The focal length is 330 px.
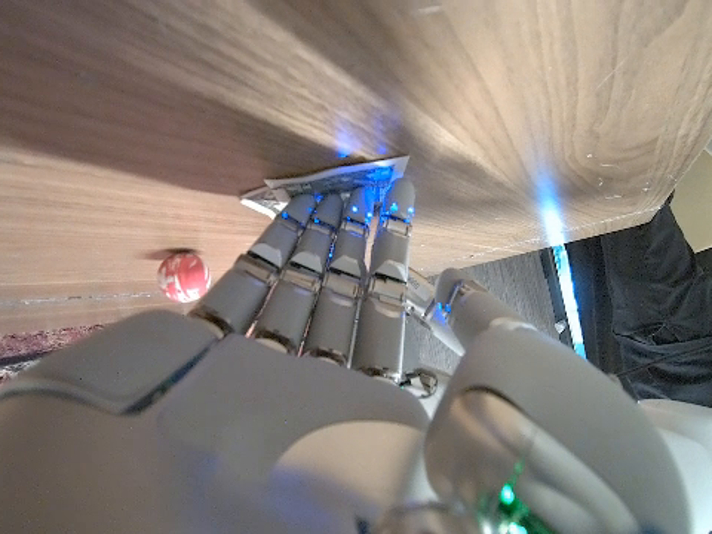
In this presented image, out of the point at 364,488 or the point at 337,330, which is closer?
the point at 364,488

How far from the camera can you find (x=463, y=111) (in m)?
0.117

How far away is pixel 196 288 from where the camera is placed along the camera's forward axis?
8.01 inches

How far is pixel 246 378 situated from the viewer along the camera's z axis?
64 mm

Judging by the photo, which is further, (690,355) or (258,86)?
(690,355)

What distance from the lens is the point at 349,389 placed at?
6.8cm

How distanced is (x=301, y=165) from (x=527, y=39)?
8.2cm

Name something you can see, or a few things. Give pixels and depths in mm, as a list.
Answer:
- bill (328, 177): 134 mm

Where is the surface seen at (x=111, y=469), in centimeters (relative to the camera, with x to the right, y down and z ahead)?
(-3.5, 2.7, 4.7)

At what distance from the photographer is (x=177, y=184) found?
13.0cm

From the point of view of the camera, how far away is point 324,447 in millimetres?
57

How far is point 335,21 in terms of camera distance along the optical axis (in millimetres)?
74

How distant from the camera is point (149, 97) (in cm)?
8.6

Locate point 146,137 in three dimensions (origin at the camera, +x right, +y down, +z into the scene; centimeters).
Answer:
(-6.2, -3.5, 10.0)

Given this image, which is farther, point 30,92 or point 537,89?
point 537,89

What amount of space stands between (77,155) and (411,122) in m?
0.106

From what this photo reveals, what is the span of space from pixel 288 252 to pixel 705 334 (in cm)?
122.9
